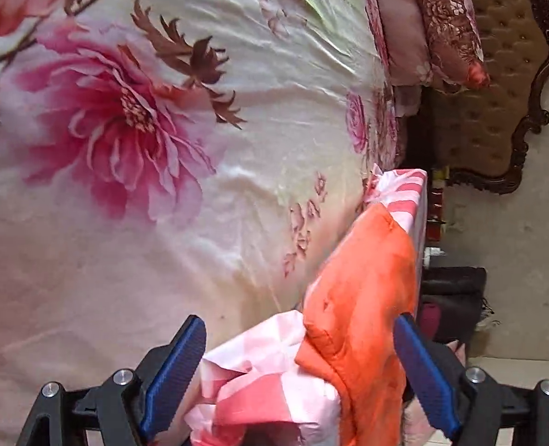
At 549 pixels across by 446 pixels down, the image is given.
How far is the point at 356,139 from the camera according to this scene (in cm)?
52.5

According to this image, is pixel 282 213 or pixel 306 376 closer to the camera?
pixel 306 376

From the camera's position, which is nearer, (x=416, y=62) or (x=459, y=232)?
(x=416, y=62)

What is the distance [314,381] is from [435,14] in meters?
1.087

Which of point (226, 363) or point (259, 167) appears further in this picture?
point (259, 167)

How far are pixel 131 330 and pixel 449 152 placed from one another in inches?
62.91

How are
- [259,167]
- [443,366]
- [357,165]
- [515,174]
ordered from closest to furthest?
[443,366]
[259,167]
[357,165]
[515,174]

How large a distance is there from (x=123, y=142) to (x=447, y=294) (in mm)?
1674

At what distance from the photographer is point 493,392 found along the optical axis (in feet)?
0.170

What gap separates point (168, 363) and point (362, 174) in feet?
1.868

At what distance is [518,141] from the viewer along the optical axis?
106.0 cm

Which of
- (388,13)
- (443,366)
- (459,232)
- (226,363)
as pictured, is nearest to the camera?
(443,366)

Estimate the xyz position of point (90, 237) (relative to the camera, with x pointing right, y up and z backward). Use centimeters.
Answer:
(-10.1, -0.6, -13.2)

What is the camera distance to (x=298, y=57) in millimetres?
310

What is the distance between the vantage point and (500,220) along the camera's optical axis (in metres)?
1.311

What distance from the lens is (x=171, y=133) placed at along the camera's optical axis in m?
0.177

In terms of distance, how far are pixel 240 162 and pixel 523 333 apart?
7.659 feet

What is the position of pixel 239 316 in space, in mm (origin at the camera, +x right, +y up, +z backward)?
(-33, -86, -253)

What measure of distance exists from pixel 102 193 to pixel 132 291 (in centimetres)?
6.1

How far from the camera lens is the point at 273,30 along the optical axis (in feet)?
0.855

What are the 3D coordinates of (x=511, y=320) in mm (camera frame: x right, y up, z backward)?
(1671, -669, -1415)

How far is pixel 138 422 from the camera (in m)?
0.055

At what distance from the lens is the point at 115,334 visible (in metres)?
0.143
